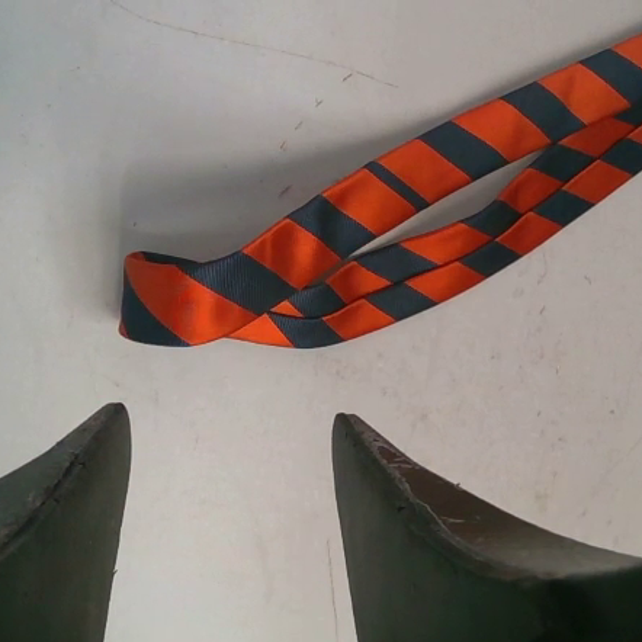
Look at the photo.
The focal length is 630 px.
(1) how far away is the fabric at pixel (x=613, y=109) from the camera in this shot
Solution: 34.4 cm
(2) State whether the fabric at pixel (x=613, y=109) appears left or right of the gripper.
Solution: right
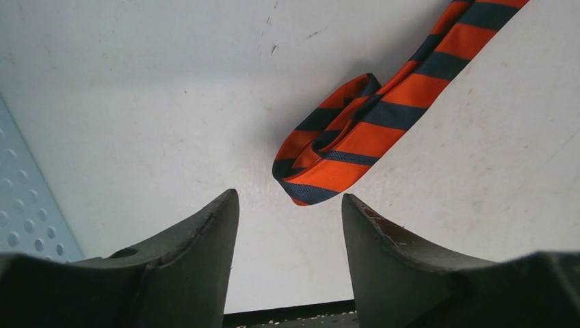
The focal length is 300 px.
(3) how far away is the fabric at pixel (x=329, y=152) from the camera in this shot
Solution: 20.6 cm
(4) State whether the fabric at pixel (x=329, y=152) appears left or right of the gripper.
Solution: right
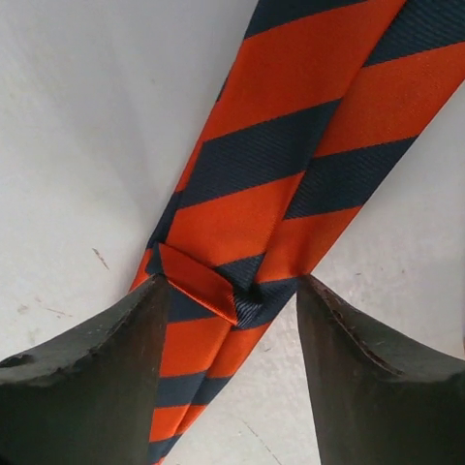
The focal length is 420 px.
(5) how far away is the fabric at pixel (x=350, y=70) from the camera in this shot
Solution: 11.7 cm
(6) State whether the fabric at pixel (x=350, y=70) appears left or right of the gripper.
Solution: right
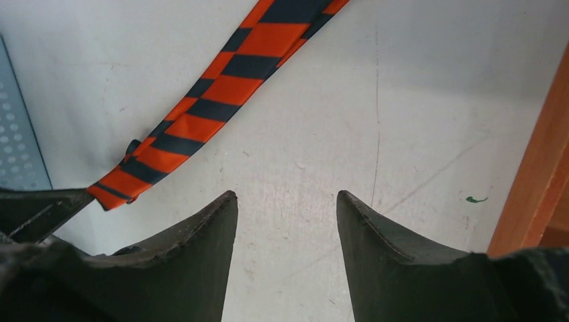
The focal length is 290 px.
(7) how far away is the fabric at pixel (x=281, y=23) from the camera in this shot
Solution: 21.9 cm
